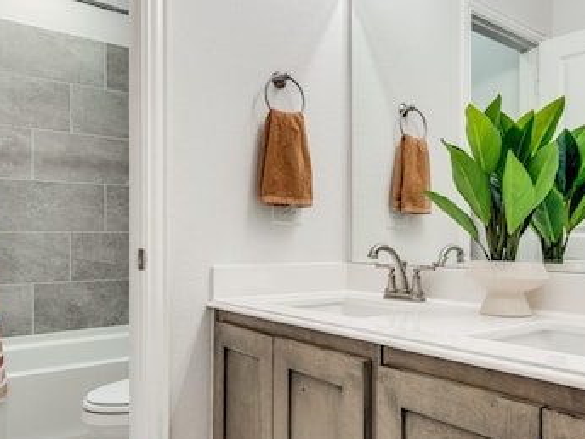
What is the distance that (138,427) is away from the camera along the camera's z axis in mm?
1490

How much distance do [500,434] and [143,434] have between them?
1.06 metres

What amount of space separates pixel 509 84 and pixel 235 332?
990mm

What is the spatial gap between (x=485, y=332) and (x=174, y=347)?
89 cm

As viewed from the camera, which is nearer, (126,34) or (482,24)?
(482,24)

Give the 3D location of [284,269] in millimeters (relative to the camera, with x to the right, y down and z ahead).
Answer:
(-20, 165, 1726)

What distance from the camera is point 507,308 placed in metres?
1.20

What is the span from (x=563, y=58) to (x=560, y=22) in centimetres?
9

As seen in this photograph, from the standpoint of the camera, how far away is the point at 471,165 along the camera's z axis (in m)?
1.22

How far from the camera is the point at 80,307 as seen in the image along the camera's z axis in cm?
291

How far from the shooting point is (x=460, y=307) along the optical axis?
1427mm

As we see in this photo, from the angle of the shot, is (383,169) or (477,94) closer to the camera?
(477,94)

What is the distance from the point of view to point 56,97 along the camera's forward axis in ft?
9.47

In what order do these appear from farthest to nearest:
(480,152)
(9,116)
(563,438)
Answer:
(9,116)
(480,152)
(563,438)

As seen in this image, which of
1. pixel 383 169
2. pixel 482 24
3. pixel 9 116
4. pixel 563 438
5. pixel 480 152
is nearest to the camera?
pixel 563 438

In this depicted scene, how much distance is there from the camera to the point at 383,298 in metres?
1.64

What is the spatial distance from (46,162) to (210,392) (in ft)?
5.99

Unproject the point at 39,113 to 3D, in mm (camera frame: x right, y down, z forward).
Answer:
(-1288, -546, 2843)

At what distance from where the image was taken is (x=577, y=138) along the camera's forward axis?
1.20m

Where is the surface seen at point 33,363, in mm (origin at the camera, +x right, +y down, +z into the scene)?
(-1260, 707, 2692)

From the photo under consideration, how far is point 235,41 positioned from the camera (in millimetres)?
1661

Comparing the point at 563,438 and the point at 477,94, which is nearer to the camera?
the point at 563,438

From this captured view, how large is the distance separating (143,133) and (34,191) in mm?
1614
